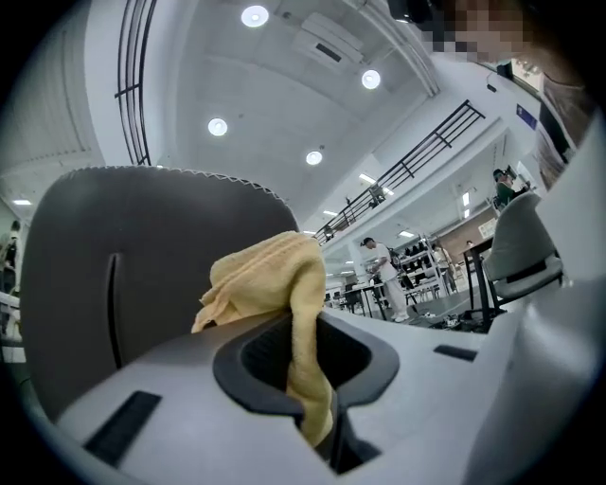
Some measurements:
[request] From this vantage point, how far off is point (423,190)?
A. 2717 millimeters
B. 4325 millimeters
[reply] A
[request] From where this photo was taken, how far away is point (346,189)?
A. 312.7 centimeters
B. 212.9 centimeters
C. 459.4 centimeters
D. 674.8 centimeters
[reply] D
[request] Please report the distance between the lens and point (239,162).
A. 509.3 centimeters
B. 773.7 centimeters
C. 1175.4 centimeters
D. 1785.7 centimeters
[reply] A
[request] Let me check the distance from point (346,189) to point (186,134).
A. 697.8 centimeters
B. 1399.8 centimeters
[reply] A
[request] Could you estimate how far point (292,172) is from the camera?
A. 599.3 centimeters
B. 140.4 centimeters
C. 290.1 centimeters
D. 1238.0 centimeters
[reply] A
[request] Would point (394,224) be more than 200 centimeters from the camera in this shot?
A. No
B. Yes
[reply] B
